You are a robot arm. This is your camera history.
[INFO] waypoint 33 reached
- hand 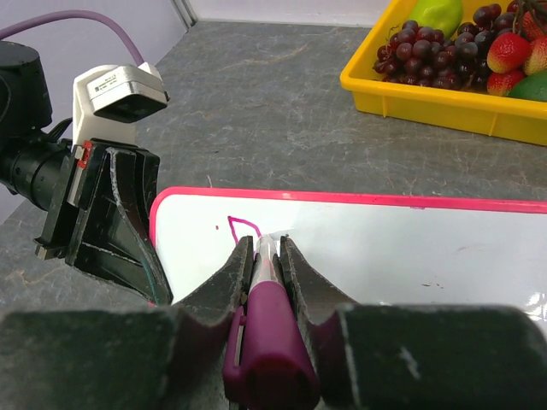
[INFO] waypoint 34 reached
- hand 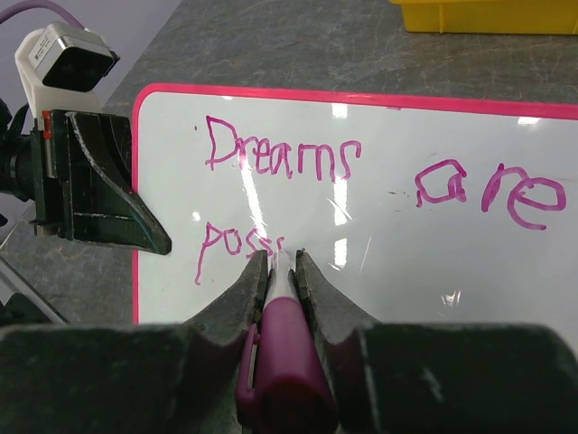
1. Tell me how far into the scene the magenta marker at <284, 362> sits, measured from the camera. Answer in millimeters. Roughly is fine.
66
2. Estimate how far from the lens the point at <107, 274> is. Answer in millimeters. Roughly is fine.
459
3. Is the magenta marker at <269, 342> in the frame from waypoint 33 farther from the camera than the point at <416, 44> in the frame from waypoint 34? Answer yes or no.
no
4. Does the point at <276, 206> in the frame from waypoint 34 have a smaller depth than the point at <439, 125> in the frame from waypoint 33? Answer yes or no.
yes
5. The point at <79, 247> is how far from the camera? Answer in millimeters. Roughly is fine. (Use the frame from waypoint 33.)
249
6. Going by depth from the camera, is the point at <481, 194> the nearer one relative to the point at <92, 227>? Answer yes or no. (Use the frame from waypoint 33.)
no
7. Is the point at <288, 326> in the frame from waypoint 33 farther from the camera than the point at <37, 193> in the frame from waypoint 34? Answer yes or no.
no
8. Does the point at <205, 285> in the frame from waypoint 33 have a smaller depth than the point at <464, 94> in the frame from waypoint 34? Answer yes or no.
yes
